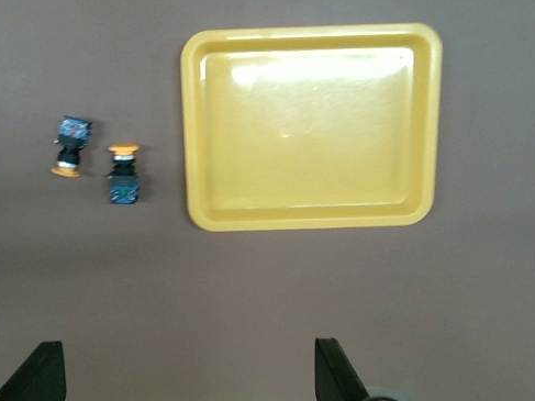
If the yellow cap seen at [123, 148] slid sideways at a constant speed, which way, left or right, would get it out of the photo later?
a: left
b: right

b

If the camera swivels sideways, in which direction, right or left, is the yellow cap seen at [123, 148] lost before it is ever centred?
a: right
b: left

a

